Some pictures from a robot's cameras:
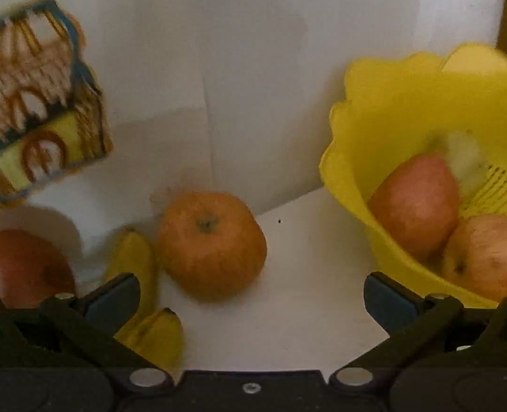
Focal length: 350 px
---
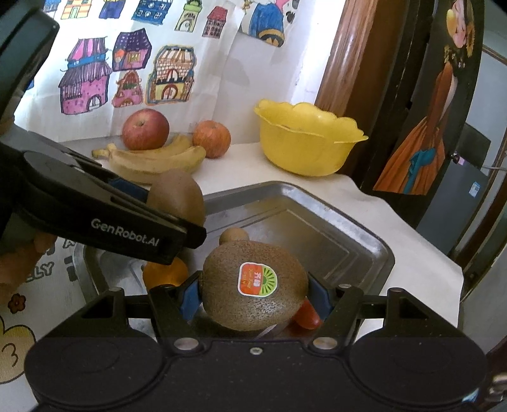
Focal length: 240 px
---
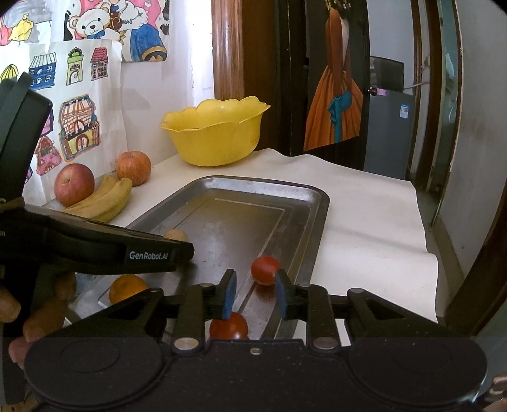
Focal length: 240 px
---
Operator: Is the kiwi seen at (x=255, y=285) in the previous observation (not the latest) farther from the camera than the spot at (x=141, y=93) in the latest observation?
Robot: no
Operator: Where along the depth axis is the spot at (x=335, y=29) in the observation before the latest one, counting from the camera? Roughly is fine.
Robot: around 39 cm
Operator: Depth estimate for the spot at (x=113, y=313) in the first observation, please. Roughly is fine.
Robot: around 11 cm
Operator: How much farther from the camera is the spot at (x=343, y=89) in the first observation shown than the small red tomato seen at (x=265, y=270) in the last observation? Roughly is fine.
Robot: 6 cm
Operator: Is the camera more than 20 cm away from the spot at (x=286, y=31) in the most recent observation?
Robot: yes
